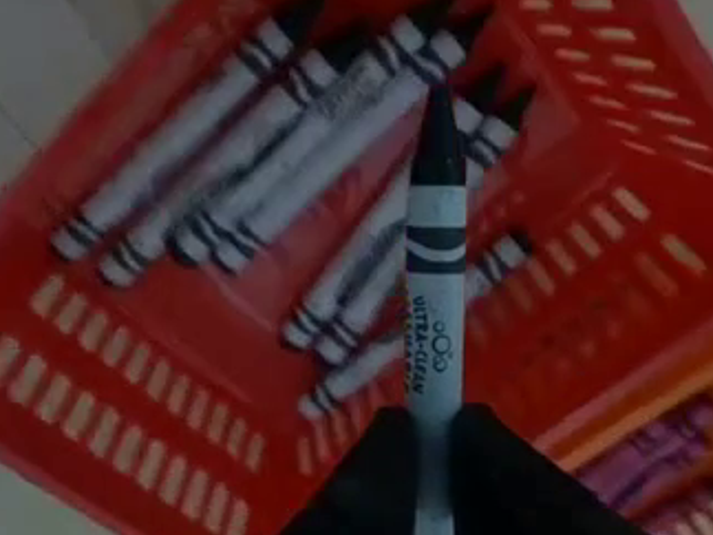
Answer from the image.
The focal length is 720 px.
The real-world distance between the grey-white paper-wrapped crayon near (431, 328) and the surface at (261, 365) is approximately eleven centimetres.
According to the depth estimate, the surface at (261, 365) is twenty centimetres from the camera.
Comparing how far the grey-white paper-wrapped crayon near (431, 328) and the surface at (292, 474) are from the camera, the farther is the surface at (292, 474).
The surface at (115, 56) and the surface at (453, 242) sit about ten centimetres from each other.
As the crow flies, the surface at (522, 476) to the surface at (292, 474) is thirteen centimetres.
